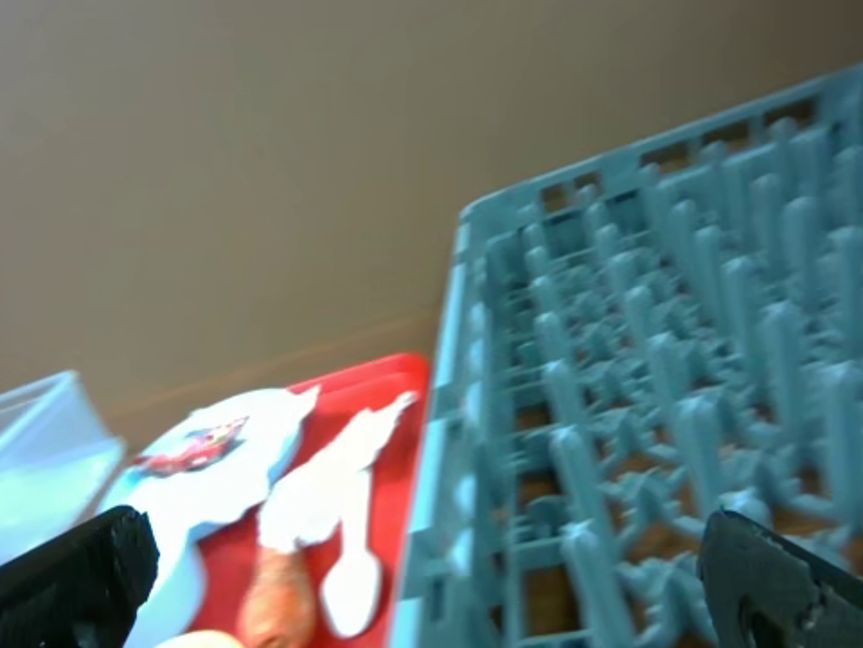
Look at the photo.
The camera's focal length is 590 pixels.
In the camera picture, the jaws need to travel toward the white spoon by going down.
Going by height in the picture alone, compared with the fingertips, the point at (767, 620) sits lower.
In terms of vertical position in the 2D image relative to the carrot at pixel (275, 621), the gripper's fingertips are further up.
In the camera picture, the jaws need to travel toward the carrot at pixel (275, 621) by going down.
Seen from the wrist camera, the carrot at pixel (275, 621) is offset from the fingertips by 0.076 m left.
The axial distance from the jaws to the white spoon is 0.166 m.
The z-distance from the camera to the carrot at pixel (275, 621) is 0.296 m.
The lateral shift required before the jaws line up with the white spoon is 0.042 m left.
